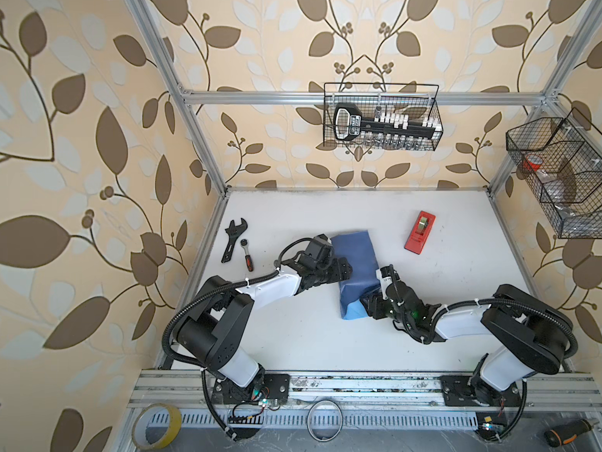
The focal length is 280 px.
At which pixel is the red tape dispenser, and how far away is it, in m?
(420, 230), 1.025 m
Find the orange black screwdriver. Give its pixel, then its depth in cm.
(556, 436), 66.7 cm
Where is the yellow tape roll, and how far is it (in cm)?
(175, 418), 72.1 cm
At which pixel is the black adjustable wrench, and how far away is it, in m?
(234, 230), 1.083 m
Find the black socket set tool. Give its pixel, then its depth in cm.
(349, 123), 85.4 cm
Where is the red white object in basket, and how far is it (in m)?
(534, 164), 0.821 m
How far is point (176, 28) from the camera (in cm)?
80.0
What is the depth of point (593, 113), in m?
0.78
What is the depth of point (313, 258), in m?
0.72
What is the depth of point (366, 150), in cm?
111.4
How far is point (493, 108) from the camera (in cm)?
97.2
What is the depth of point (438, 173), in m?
1.19
